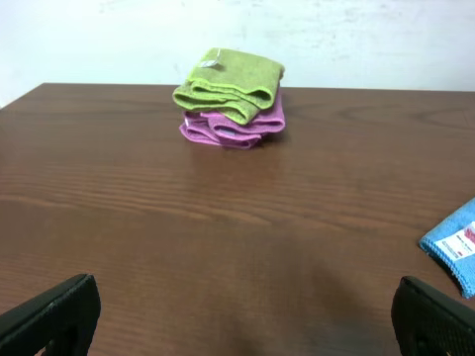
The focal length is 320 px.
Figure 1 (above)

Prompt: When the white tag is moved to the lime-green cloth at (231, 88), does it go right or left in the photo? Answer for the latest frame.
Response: left

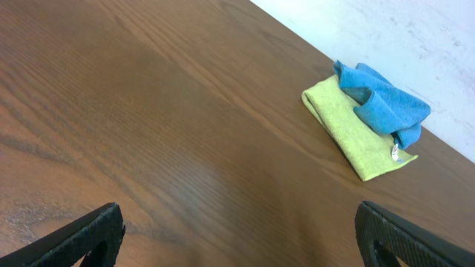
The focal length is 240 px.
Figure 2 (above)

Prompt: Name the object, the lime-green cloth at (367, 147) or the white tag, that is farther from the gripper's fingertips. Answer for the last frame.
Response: the white tag

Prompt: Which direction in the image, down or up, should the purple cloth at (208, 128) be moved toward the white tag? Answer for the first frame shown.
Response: down

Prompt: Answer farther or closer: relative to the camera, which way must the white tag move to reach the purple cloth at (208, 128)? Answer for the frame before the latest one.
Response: farther

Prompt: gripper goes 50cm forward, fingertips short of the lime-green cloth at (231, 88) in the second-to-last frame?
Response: no

